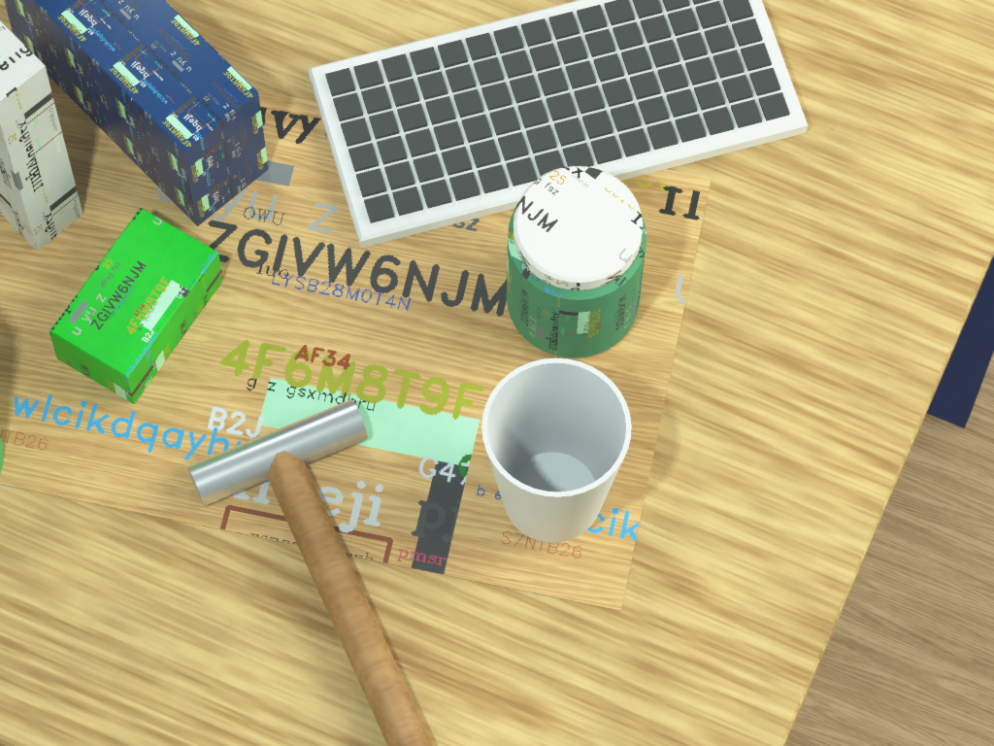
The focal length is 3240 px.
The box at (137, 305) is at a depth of 2.01 meters.
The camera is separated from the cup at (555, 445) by 2.01 meters.
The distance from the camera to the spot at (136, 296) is 2.01 meters.
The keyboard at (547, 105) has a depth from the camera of 2.10 meters.
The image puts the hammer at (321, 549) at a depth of 1.97 meters.
